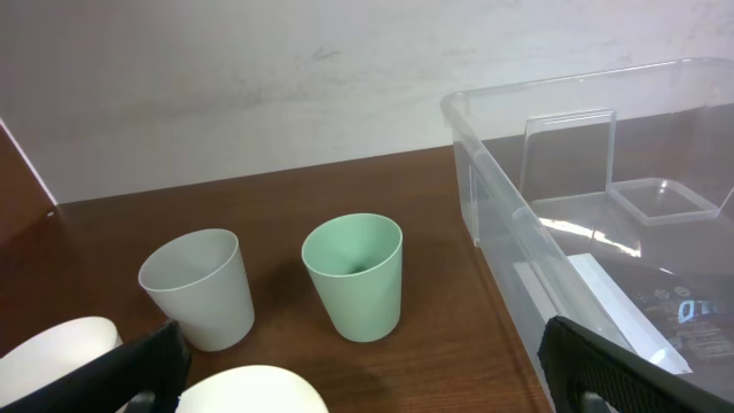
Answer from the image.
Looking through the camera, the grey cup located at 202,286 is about 269 millimeters away.
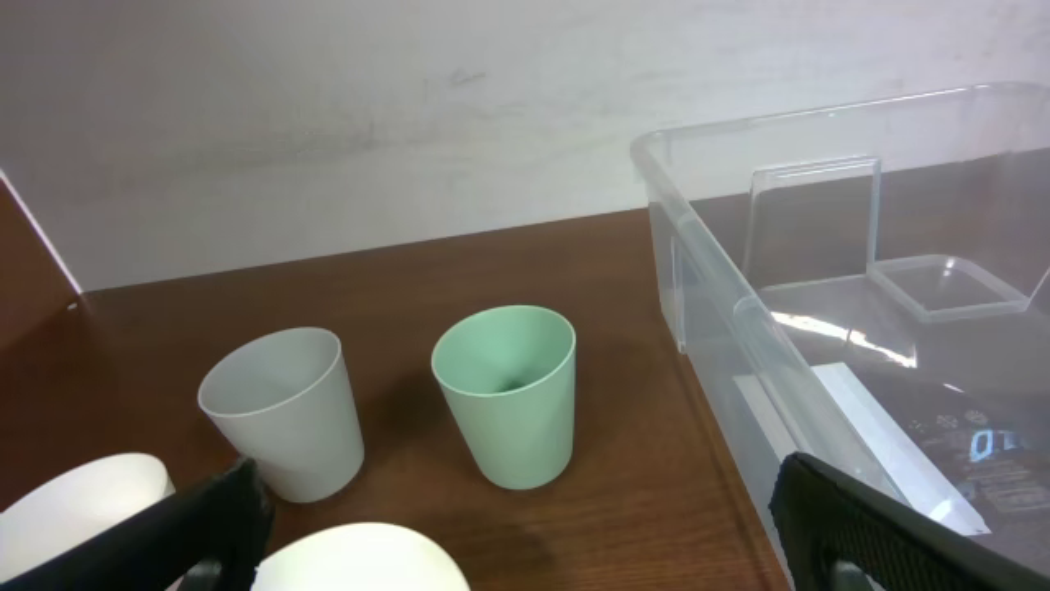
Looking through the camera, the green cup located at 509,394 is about 250 millimeters away.
